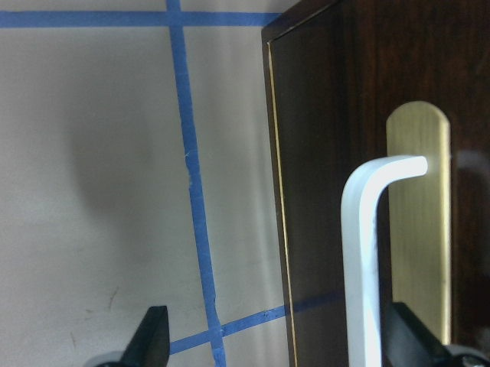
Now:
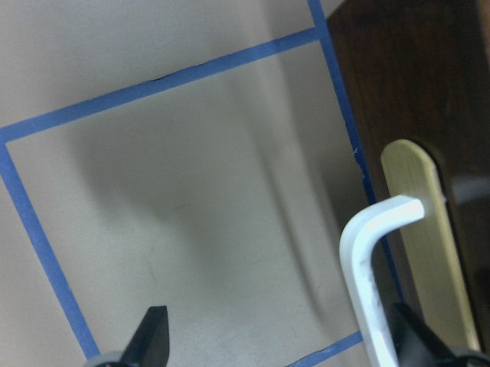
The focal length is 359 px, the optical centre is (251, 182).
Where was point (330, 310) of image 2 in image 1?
[127, 321]
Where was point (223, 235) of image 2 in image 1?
[4, 216]
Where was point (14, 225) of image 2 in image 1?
out of view
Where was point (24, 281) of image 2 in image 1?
out of view
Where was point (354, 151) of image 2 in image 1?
[186, 154]
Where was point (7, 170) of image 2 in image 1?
out of view
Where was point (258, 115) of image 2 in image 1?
[75, 87]
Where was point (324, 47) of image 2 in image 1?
[169, 35]
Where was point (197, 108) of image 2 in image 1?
out of view
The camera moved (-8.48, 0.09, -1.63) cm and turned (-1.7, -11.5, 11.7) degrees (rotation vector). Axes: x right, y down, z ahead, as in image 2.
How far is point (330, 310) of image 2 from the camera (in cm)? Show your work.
Match in image 1: (127, 321)
Lens distortion: small
Corrected for the turn = (127, 321) rotated by (1.7, 11.5, -11.7) degrees = (231, 318)
Parallax in x = 231 − 330 = -99 px
Pixels from centre = 231 − 251 = -20 px
Depth = (focal length × move right − pixels from centre × move ahead) / parallax = (359 × (-8.48) − (-20) × (-1.63)) / (-99) = (-3044.32 − 32.6) / (-99) = -3076.92 / (-99) = 31.1 cm
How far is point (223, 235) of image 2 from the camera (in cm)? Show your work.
Match in image 1: (4, 216)
Lens distortion: small
Corrected for the turn = (4, 216) rotated by (1.7, 11.5, -11.7) degrees = (108, 240)
Parallax in x = 108 − 223 = -115 px
Pixels from centre = 108 − 251 = -143 px
Depth = (focal length × move right − pixels from centre × move ahead) / parallax = (359 × (-8.48) − (-143) × (-1.63)) / (-115) = (-3044.32 − 233.09) / (-115) = -3277.41 / (-115) = 28.5 cm
